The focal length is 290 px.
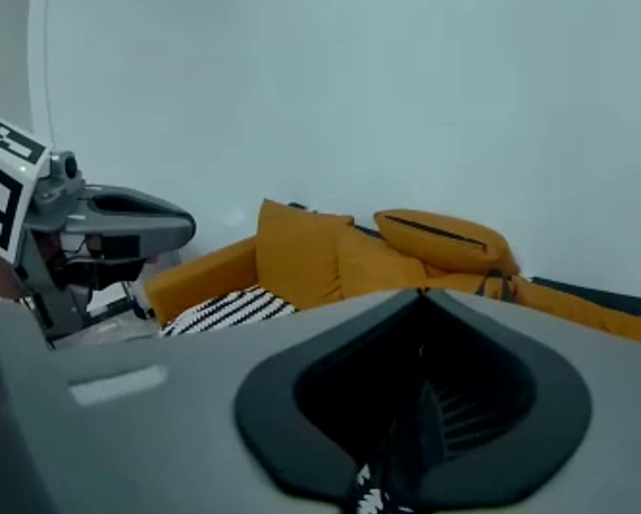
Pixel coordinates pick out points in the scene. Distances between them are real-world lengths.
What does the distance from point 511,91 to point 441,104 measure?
0.595 ft

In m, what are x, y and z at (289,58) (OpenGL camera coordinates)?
(-0.163, 0.712, -0.958)

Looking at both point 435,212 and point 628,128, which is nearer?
point 628,128

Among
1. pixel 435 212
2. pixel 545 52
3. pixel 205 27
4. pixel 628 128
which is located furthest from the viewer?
pixel 205 27

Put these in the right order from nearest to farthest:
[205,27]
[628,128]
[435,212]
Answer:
[628,128] < [435,212] < [205,27]

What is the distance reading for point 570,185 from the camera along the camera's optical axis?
445 mm

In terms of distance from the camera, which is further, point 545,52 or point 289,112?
point 289,112

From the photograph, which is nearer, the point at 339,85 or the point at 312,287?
the point at 339,85

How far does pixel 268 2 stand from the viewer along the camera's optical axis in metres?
0.945

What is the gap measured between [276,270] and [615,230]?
42.43 inches

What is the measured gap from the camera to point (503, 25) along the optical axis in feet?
1.275

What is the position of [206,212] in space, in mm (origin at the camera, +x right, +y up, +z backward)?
(-721, 247, -1920)

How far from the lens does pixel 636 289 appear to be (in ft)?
1.379

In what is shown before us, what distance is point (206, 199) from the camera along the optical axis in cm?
189.1

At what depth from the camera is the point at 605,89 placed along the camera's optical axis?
0.981 feet

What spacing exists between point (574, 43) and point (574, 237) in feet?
1.413

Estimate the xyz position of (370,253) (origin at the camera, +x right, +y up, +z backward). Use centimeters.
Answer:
(12.8, 0.7, -78.3)

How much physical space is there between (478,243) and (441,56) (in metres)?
0.456

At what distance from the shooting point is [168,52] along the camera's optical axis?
56.55 inches

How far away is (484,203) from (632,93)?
42.2cm

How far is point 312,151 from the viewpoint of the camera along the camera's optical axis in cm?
104.4

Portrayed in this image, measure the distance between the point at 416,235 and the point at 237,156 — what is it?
121.7cm

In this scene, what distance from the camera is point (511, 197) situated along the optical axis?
22.30 inches
